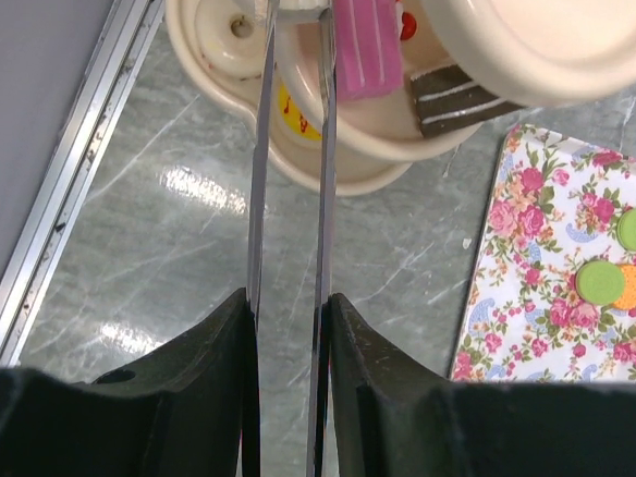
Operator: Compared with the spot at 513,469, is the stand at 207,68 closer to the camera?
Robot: No.
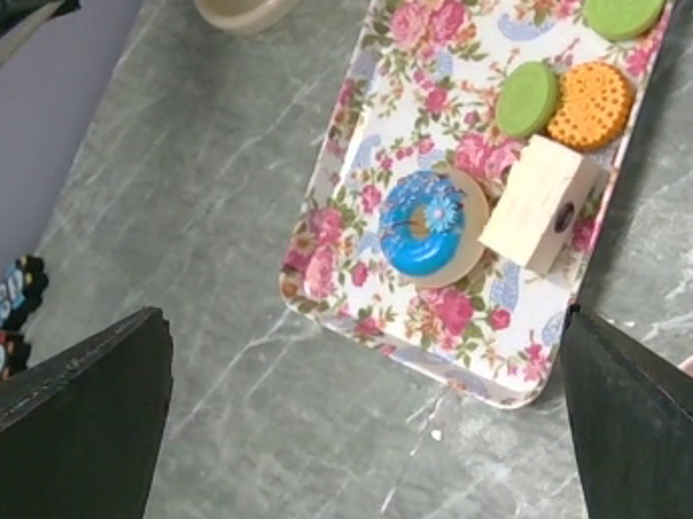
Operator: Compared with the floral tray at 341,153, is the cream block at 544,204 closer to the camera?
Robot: Yes.
